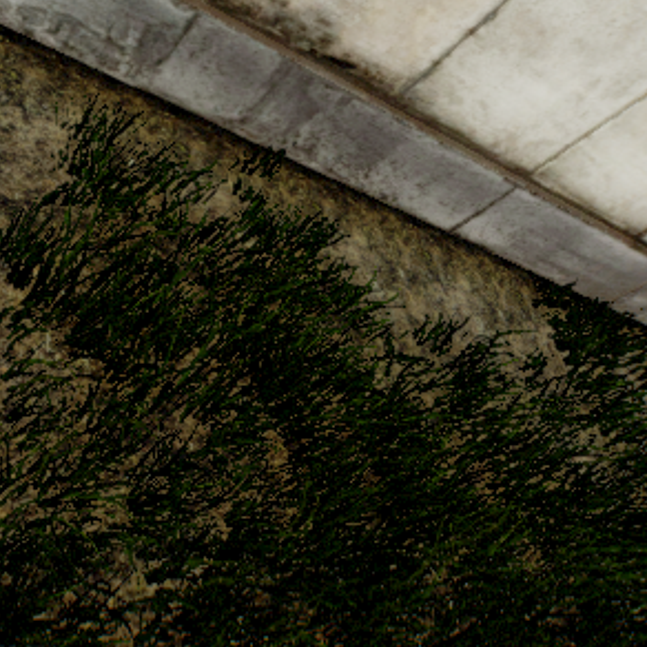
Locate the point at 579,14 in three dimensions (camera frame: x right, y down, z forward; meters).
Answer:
(1.32, -1.62, 3.56)

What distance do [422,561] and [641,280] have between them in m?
3.44

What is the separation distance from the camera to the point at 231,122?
159 inches

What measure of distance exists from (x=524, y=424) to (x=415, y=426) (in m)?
0.91

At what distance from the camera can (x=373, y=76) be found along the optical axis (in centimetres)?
384

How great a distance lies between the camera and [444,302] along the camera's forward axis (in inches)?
198

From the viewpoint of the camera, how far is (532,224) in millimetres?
5107

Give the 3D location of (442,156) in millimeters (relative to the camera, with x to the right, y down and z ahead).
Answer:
(738, -1080, 4403)

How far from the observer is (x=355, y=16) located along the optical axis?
3.47 m

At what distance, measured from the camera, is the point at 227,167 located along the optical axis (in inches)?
165

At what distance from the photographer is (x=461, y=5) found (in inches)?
136

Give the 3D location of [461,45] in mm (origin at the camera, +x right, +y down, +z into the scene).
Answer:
(743, -1516, 3686)

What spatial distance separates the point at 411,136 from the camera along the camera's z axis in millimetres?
4225

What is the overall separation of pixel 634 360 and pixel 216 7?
178 inches

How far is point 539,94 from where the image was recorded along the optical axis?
4.04 meters

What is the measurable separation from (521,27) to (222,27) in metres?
1.57

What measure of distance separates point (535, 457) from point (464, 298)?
125 centimetres

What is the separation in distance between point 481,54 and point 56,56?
7.71ft
